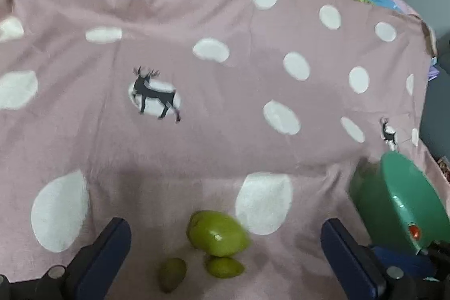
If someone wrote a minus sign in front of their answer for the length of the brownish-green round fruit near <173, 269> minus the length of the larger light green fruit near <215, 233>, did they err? no
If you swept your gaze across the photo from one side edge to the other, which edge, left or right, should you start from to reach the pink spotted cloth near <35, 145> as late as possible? right
